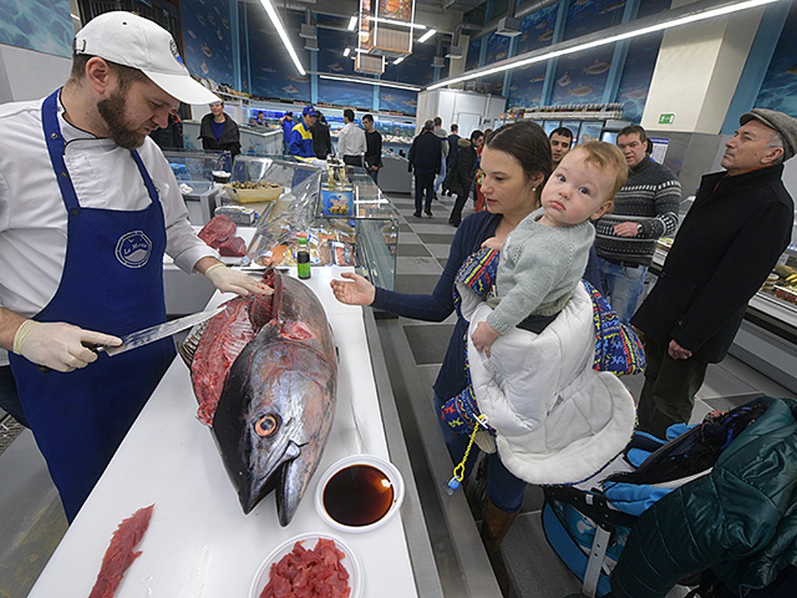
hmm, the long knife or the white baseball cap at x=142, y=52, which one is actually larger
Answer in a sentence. Comparing the real dimensions of the long knife and the white baseball cap at x=142, y=52, the bigger is the long knife.
